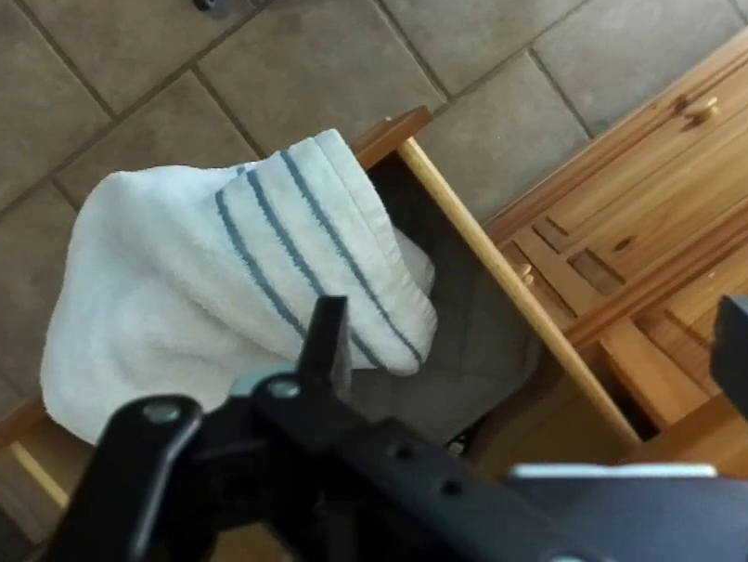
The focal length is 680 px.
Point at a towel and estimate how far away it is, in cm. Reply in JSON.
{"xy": [212, 249], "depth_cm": 38.8}
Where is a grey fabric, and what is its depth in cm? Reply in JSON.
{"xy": [480, 365], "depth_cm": 52.5}
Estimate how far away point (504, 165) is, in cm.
115.7
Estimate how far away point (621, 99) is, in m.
1.135
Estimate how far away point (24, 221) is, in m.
1.172
